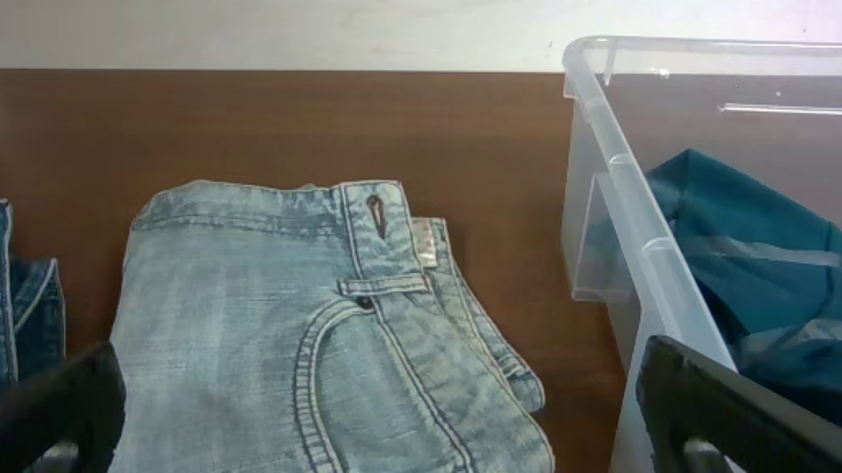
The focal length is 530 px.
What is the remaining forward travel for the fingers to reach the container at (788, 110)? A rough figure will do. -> 23 cm
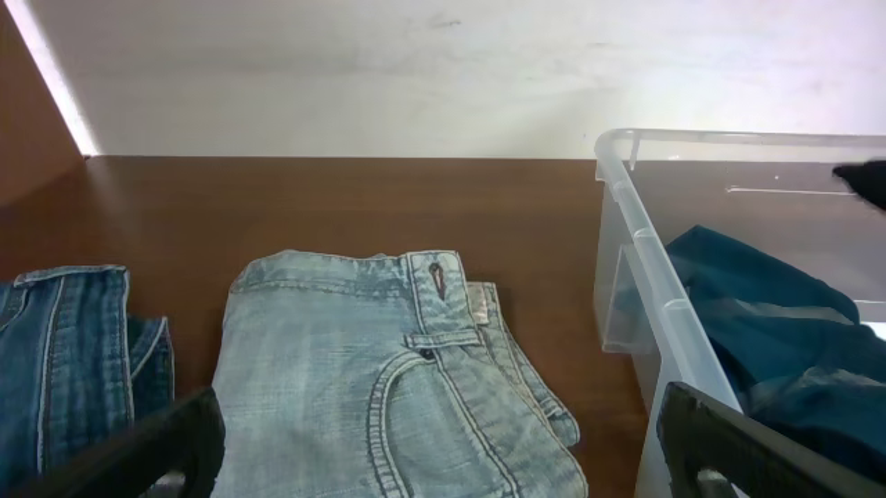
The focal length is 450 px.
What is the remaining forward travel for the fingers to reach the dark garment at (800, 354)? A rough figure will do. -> 11 cm
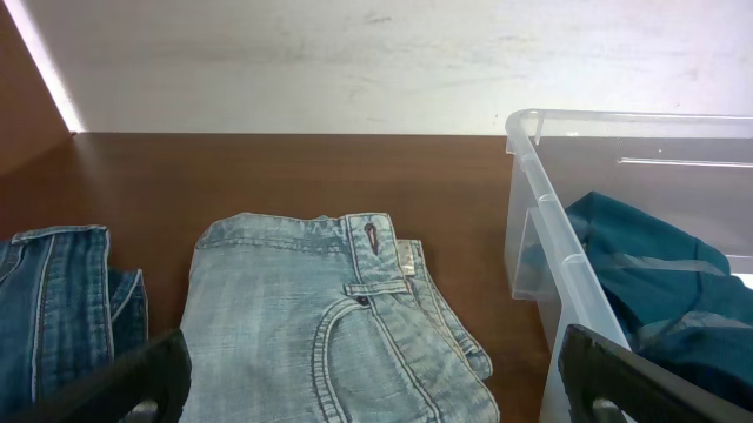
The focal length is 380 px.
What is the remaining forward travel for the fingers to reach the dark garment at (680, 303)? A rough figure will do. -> 11 cm
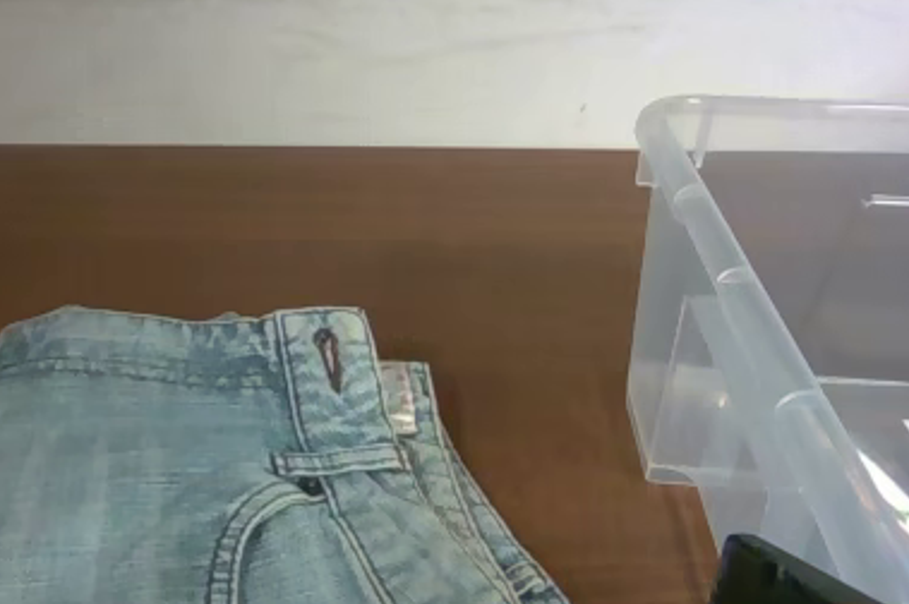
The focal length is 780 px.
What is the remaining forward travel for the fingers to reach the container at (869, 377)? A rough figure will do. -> 24 cm
